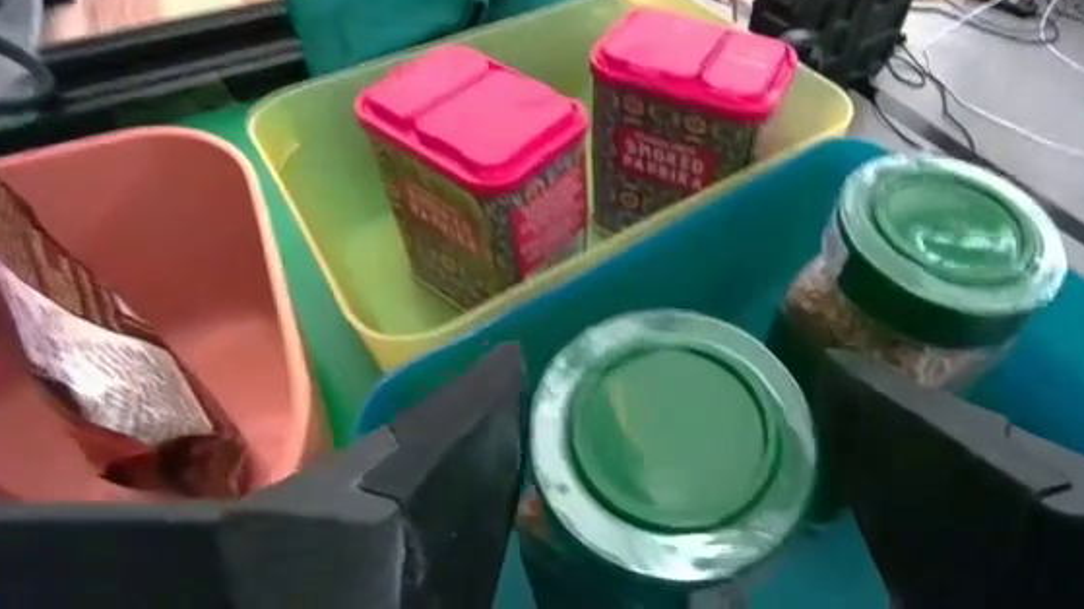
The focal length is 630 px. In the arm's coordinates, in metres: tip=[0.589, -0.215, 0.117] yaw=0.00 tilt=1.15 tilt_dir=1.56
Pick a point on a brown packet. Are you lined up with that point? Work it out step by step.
Brown packet: pixel (154, 433)
Where the gripper would land if it went straight down: (682, 369)
Gap right in the image ≈ -0.125 m
Gap up in the image ≈ 0.015 m, after correcting for the viewing angle (in raw pixels, the point is below the landing spot)
Image right, in the arm's axes = (cos(yaw), sin(yaw)) = (cos(0.00), sin(0.00)) = (1.000, 0.000)
Image up, in the arm's axes = (-sin(yaw), cos(yaw)) = (0.000, 1.000)
Move = gap right × image right + gap up × image up = -0.125 × (1.000, 0.000) + 0.015 × (0.000, 1.000) = (-0.125, 0.015) m
New position = tip + move = (0.589, -0.215) + (-0.125, 0.015) = (0.464, -0.200) m
Distance to move = √((-0.125)² + 0.015²) = 0.126 m
Lined up (within 0.02 m)? 0.126 ≥ 0.02, so no
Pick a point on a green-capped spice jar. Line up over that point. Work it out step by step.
Green-capped spice jar: pixel (666, 501)
Where the gripper would land if it went straight down: (682, 369)
Gap right in the image ≈ -0.004 m
Gap up in the image ≈ -0.027 m
Image right, in the arm's axes = (cos(yaw), sin(yaw)) = (cos(0.00), sin(0.00)) = (1.000, 0.000)
Image up, in the arm's axes = (-sin(yaw), cos(yaw)) = (0.000, 1.000)
Move = gap right × image right + gap up × image up = -0.004 × (1.000, 0.000) + (-0.027) × (0.000, 1.000) = (-0.004, -0.027) m
New position = tip + move = (0.589, -0.215) + (-0.004, -0.027) = (0.585, -0.242) m
Distance to move = √((-0.004)² + (-0.027)²) = 0.027 m
Lined up already (within 0.02 m)? 0.027 ≥ 0.02, so no
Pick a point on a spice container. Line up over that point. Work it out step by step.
Spice container: pixel (478, 132)
Where the gripper would land if it went straight down: (682, 369)
Gap right in the image ≈ -0.054 m
Gap up in the image ≈ 0.099 m
Image right, in the arm's axes = (cos(yaw), sin(yaw)) = (cos(0.00), sin(0.00)) = (1.000, 0.000)
Image up, in the arm's axes = (-sin(yaw), cos(yaw)) = (0.000, 1.000)
Move = gap right × image right + gap up × image up = -0.054 × (1.000, 0.000) + 0.099 × (0.000, 1.000) = (-0.054, 0.099) m
New position = tip + move = (0.589, -0.215) + (-0.054, 0.099) = (0.535, -0.116) m
Distance to move = √((-0.054)² + 0.099²) = 0.113 m
Lined up already (within 0.02 m)? 0.113 ≥ 0.02, so no
